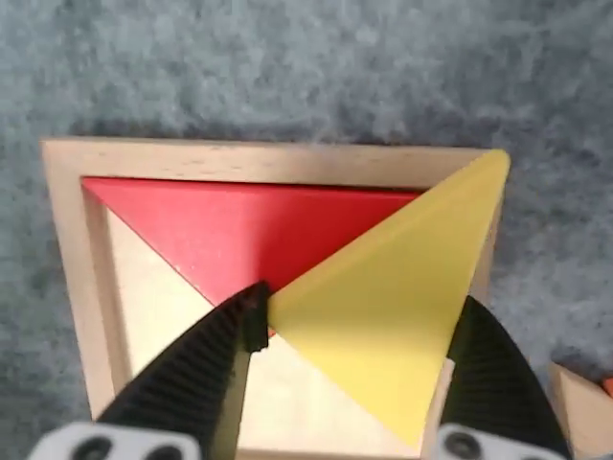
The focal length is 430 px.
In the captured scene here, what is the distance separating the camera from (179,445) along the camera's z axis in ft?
0.231

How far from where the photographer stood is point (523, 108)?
0.112 m

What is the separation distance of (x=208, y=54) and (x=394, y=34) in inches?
1.88

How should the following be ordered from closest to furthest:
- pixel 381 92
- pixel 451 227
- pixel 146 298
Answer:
pixel 451 227 → pixel 381 92 → pixel 146 298

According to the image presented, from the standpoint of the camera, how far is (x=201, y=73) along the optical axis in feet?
0.375

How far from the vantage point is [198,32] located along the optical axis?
11.1 cm

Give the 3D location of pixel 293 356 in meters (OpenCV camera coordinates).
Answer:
(-0.007, 0.041, 0.140)

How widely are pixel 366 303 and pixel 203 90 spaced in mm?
70

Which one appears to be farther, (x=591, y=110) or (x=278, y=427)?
(x=278, y=427)

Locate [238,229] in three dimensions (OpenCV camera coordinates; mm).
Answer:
(-21, 0, 117)

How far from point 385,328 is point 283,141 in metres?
0.057

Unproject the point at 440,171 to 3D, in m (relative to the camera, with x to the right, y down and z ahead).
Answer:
(0.031, -0.015, 0.110)

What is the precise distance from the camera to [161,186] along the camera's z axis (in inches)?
4.50

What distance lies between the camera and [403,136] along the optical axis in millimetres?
116

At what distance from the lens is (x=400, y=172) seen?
110 millimetres

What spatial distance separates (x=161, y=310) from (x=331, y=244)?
0.202ft

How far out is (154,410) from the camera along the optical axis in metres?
0.079

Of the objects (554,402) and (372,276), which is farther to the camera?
(554,402)

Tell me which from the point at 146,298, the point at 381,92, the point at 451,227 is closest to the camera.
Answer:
the point at 451,227

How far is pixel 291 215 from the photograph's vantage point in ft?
0.375

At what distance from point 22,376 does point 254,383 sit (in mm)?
84

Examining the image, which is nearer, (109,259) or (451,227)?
(451,227)
